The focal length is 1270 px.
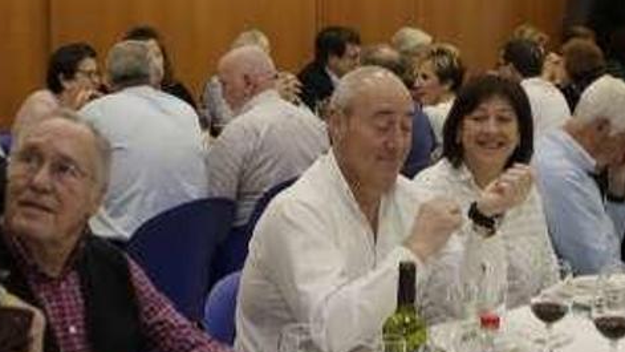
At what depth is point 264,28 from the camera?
32.3 feet

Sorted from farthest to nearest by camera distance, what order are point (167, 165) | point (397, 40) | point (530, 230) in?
point (397, 40), point (167, 165), point (530, 230)

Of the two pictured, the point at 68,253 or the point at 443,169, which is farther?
the point at 443,169

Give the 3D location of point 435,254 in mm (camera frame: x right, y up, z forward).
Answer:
(309, -196, 3159)

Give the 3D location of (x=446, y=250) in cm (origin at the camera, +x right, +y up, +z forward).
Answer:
(37, -21, 353)

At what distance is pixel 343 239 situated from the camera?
3263mm

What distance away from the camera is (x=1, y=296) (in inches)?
89.7

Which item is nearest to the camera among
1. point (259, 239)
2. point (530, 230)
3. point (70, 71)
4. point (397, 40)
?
point (259, 239)

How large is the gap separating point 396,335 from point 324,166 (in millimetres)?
944

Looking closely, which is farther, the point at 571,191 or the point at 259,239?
the point at 571,191

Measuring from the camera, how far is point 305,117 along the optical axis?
19.1 ft

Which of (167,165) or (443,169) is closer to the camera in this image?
(443,169)

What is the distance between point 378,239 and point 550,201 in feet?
4.11

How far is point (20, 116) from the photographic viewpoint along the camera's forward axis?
5.70m

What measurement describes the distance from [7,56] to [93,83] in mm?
1581

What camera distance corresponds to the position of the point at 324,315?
117 inches

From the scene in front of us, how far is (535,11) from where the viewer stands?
12.2 metres

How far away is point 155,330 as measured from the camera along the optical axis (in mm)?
2869

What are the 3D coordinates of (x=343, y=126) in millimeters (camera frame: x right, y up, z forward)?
(81, 130, 3363)

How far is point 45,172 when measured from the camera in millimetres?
2695

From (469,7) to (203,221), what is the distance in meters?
7.04

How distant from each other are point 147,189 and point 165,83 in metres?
2.60

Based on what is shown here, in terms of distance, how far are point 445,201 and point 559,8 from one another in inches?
383
